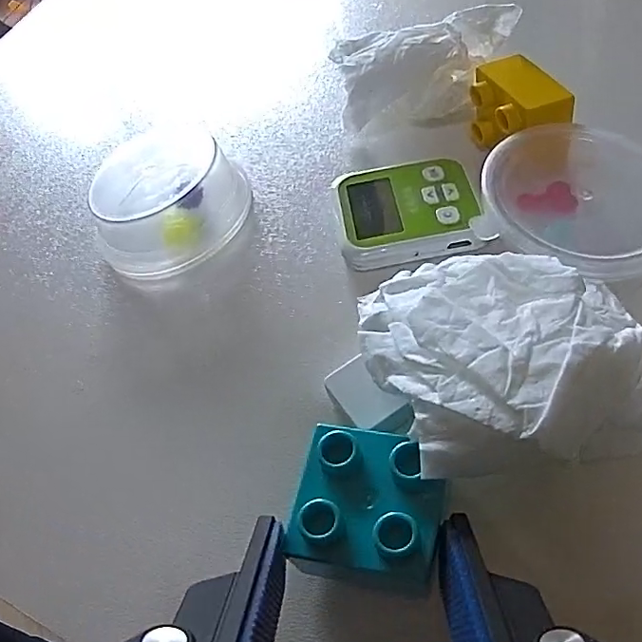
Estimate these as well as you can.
depth of the teal block Answer: The depth is 12 cm.
How wide must the gripper open to fit around the teal block? Answer: That'd be about 3 cm.
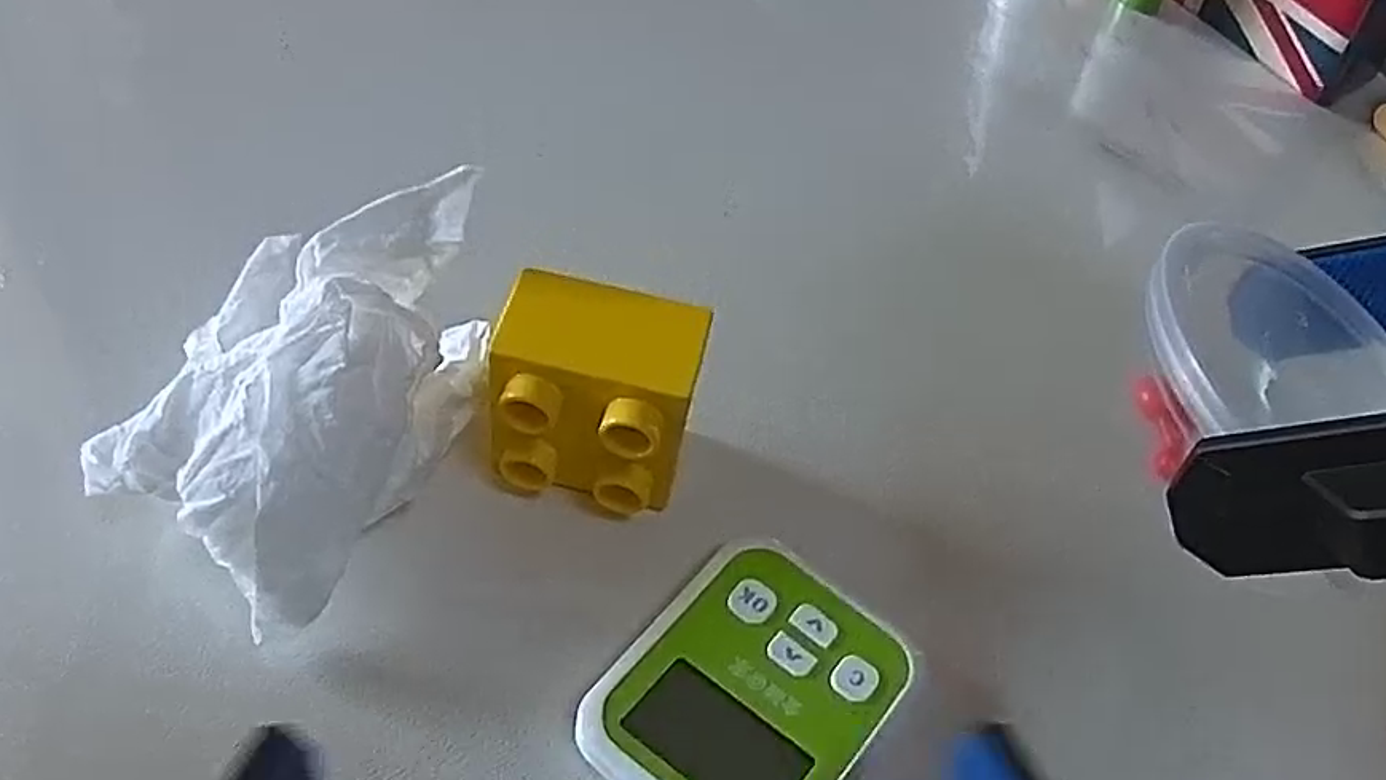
depth of the crumpled white tissue Answer: The depth is 13 cm.
How wide must the gripper open to fit around the yellow toy brick? Answer: That'd be about 3 cm.
